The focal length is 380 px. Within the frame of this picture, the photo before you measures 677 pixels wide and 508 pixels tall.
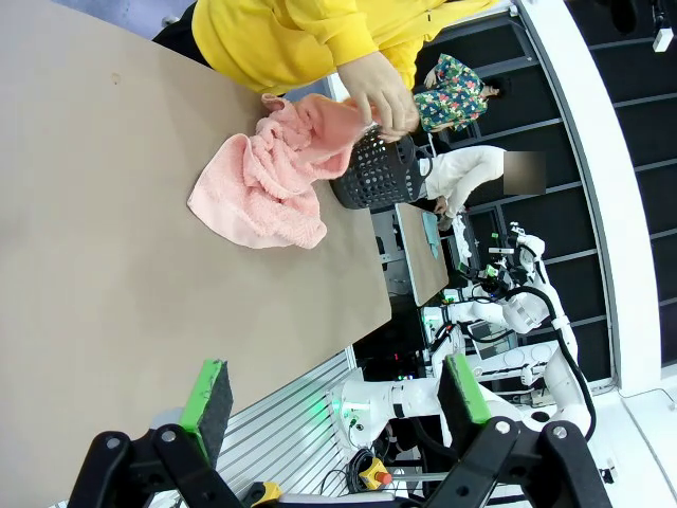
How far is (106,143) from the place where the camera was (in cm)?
40.9

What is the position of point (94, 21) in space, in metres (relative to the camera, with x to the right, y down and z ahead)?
(-0.346, -0.339, 0.391)

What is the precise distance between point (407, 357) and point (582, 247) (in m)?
2.853

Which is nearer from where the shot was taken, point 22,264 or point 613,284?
point 22,264

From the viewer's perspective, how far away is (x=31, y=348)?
0.925 feet

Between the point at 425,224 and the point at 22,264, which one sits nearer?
the point at 22,264

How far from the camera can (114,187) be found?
0.414 meters

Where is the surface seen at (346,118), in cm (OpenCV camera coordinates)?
(1.6, -26.1, 67.4)

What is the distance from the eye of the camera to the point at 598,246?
138.82 inches

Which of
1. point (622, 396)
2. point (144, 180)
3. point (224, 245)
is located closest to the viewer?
point (144, 180)

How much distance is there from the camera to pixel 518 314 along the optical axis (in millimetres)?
1080

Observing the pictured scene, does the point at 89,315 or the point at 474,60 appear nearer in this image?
the point at 89,315

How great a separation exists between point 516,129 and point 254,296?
4197 millimetres

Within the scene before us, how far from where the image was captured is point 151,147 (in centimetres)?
48.0

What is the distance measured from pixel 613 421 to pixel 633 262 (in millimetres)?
1653

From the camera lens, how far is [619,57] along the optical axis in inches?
122.15

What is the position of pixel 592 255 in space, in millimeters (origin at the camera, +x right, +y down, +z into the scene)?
(2801, -48, 3573)

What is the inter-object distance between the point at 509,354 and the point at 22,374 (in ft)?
11.394

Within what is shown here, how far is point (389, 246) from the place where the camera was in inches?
85.08

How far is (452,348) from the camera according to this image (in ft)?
8.295

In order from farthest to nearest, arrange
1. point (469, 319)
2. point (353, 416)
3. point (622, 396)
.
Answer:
1. point (622, 396)
2. point (469, 319)
3. point (353, 416)

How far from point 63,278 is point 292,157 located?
0.479 metres

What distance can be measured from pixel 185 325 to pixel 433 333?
1.857 metres
